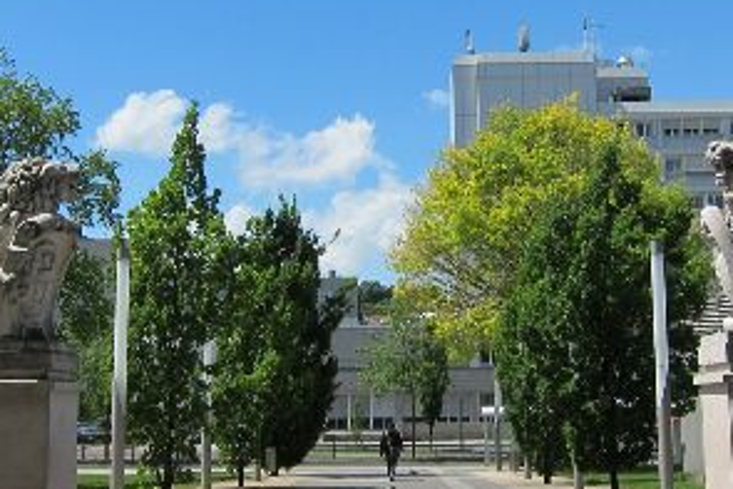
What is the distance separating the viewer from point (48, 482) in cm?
1249

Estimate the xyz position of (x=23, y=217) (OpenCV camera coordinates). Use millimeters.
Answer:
(-3328, -269, 13047)

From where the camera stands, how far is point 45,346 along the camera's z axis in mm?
12746

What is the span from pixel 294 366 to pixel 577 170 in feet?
45.0

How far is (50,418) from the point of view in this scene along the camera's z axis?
12.7m

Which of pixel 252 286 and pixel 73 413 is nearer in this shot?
pixel 73 413

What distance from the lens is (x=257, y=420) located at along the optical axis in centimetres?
3420

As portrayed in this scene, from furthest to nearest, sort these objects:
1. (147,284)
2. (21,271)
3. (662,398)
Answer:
1. (147,284)
2. (662,398)
3. (21,271)

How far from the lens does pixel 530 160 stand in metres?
48.7

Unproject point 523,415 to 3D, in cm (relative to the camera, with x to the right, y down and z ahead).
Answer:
(345, 376, 2991)

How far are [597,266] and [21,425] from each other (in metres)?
16.3

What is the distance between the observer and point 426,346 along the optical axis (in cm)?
7374

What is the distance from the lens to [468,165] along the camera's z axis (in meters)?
50.5

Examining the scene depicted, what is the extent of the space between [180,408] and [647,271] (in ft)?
32.6

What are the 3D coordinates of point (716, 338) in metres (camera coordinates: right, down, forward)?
(3.44, 0.92, 13.23)

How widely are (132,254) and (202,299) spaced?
5.66ft

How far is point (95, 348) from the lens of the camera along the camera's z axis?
198 feet

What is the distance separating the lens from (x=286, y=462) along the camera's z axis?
4717 centimetres

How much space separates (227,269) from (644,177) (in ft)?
79.0

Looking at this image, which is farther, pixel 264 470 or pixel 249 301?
pixel 264 470

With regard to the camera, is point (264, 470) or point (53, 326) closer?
point (53, 326)

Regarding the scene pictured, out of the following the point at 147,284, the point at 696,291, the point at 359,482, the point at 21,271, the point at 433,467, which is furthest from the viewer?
the point at 433,467

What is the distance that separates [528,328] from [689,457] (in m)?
14.4
